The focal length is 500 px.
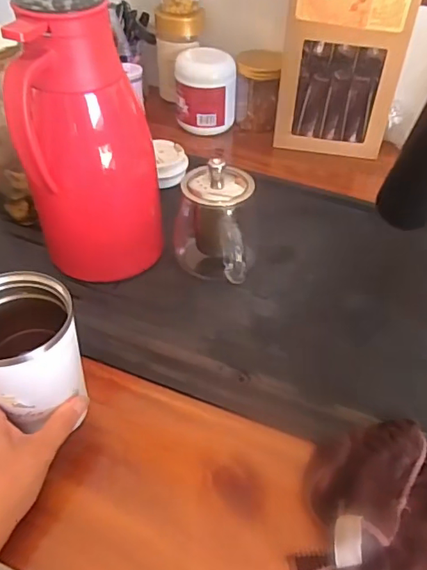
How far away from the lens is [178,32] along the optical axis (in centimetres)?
76.4

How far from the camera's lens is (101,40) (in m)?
0.453

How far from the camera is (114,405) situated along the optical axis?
455 millimetres

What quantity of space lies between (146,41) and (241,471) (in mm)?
679

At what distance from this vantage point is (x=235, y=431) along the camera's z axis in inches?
17.13

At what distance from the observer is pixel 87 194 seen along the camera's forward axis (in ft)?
1.671

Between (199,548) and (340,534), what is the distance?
10.9 cm

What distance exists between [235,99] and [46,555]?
644 mm

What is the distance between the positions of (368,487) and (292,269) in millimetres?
279

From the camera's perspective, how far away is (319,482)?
380mm

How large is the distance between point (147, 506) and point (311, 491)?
13.1cm

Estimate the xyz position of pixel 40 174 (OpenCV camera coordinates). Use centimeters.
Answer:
(-15.4, -9.8, 46.4)

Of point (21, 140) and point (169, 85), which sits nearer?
point (21, 140)

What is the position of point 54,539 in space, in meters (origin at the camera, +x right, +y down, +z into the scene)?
(-0.123, 0.199, 0.381)

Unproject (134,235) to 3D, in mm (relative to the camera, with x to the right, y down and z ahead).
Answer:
(-84, -51, 543)

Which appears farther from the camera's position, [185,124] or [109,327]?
[185,124]

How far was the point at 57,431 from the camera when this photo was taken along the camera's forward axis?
37.8 cm

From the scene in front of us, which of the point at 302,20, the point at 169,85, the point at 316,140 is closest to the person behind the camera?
the point at 302,20

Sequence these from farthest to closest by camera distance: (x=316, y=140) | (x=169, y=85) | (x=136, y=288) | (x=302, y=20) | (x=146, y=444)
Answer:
(x=169, y=85)
(x=316, y=140)
(x=302, y=20)
(x=136, y=288)
(x=146, y=444)

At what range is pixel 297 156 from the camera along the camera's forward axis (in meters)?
0.754

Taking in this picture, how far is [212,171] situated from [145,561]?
1.203 feet

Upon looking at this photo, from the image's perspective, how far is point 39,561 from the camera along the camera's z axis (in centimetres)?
37.2

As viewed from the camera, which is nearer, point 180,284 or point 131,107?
point 131,107
